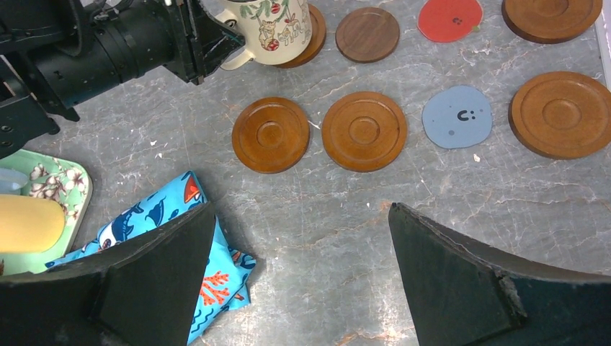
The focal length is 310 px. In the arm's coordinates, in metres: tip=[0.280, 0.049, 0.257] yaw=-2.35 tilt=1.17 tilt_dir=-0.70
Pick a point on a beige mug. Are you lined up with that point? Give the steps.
Beige mug: pixel (272, 21)
Where the gripper would land, going straight down: (340, 240)
Error right in the image ≈ -0.059 m
Error up in the image ≈ 0.236 m
Image right, in the arm's axes = (cos(yaw), sin(yaw)) = (cos(-2.35), sin(-2.35)) = (-0.703, -0.711)
Image up, in the arm's axes = (-sin(yaw), cos(yaw)) = (0.711, -0.703)
Move = error right · image right + error up · image up = -0.059 · (-0.703, -0.711) + 0.236 · (0.711, -0.703) = (0.209, -0.124) m
New position = tip + move = (0.280, 0.049) + (0.209, -0.124) = (0.489, -0.075) m
Length of the move = √(0.209² + (-0.124)²) = 0.243 m
Lined up (within 0.02 m)? 0.243 ≥ 0.02, so no
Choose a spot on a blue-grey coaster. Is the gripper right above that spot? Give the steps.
Blue-grey coaster: pixel (457, 113)
Where the gripper would land, going straight down: (340, 240)
Error right in the image ≈ 0.154 m
Error up in the image ≈ 0.155 m
Image right, in the arm's axes = (cos(yaw), sin(yaw)) = (cos(-2.35), sin(-2.35)) = (-0.703, -0.711)
Image up, in the arm's axes = (-sin(yaw), cos(yaw)) = (0.711, -0.703)
Move = error right · image right + error up · image up = 0.154 · (-0.703, -0.711) + 0.155 · (0.711, -0.703) = (0.002, -0.218) m
New position = tip + move = (0.280, 0.049) + (0.002, -0.218) = (0.282, -0.169) m
Length of the move = √(0.002² + (-0.218)²) = 0.218 m
Lined up (within 0.02 m)? 0.218 ≥ 0.02, so no
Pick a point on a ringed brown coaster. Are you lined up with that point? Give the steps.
Ringed brown coaster: pixel (560, 104)
Where the gripper would land, going straight down: (340, 240)
Error right in the image ≈ 0.270 m
Error up in the image ≈ 0.154 m
Image right, in the arm's axes = (cos(yaw), sin(yaw)) = (cos(-2.35), sin(-2.35)) = (-0.703, -0.711)
Image up, in the arm's axes = (-sin(yaw), cos(yaw)) = (0.711, -0.703)
Move = error right · image right + error up · image up = 0.270 · (-0.703, -0.711) + 0.154 · (0.711, -0.703) = (-0.080, -0.300) m
New position = tip + move = (0.280, 0.049) + (-0.080, -0.300) = (0.200, -0.251) m
Length of the move = √((-0.080)² + (-0.300)²) = 0.310 m
Lined up (within 0.02 m)? 0.310 ≥ 0.02, so no
